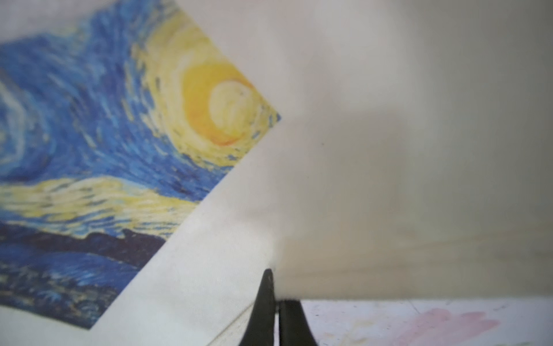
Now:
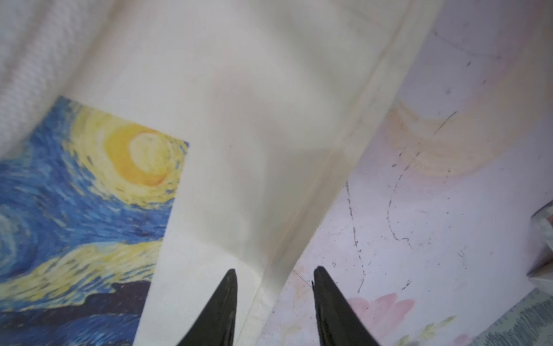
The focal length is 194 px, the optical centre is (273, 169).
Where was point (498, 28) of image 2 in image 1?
out of view
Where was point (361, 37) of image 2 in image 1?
out of view
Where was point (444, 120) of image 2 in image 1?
out of view
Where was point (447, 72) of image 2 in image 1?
out of view
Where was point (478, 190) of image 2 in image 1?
out of view
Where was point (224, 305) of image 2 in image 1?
on the gripper
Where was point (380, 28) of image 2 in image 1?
out of view
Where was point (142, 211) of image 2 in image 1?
moved
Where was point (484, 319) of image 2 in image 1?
out of view
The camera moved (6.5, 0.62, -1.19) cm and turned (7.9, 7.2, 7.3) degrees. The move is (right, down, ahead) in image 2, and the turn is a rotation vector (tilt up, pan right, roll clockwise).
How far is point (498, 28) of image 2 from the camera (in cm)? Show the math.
Same point in image 1: out of view, so can't triangulate
Depth by eye ≈ 11.3 cm
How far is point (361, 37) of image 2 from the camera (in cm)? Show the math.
Same point in image 1: out of view, so can't triangulate
Depth by eye ≈ 9.5 cm
